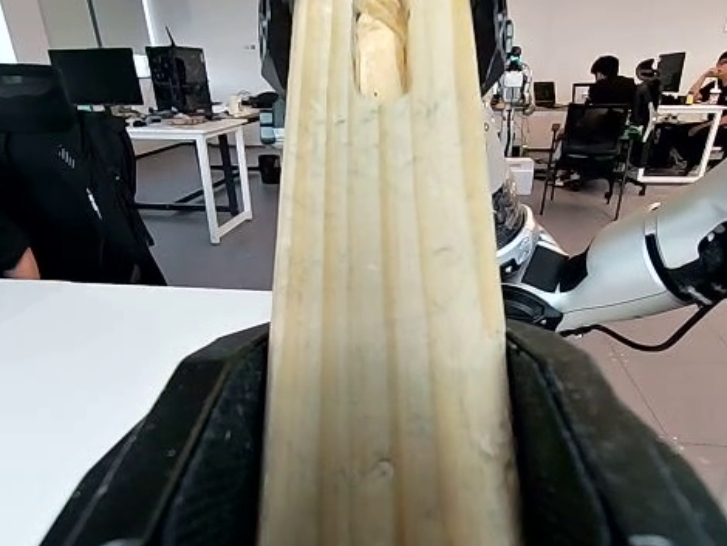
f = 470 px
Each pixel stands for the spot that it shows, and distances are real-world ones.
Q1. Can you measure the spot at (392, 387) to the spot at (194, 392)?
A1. ~2.9 centimetres.

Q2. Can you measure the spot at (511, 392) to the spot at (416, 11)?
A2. ~8.0 centimetres.

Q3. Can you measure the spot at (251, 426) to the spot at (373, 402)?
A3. ~1.9 centimetres.

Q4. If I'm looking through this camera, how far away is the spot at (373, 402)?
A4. ~7.1 centimetres.

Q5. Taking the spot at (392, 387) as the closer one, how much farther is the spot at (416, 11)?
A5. ~3.0 centimetres.

